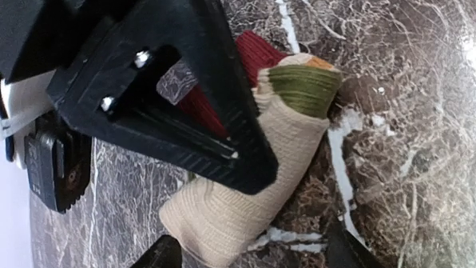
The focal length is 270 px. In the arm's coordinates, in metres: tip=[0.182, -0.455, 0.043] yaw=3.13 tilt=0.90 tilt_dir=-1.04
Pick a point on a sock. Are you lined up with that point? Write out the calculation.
Sock: at (213, 220)
Going straight down, the gripper lands at: (290, 235)
Offset right in the picture ≈ -0.019 m
Offset up in the picture ≈ 0.010 m
Picture right, in the arm's axes = (cos(yaw), sin(yaw)) = (cos(3.13), sin(3.13)) = (-1.000, 0.012)
Picture up, in the arm's axes = (-sin(yaw), cos(yaw)) = (-0.012, -1.000)
Move = offset right × picture right + offset up × picture up = -0.019 × (-1.000, 0.012) + 0.010 × (-0.012, -1.000) = (0.019, -0.010) m
Target = tip + move = (0.182, -0.455) + (0.019, -0.010) = (0.201, -0.465) m
Length of the move = √(0.019² + (-0.010)²) = 0.021 m
Lined up (within 0.02 m)? 0.021 ≥ 0.02, so no
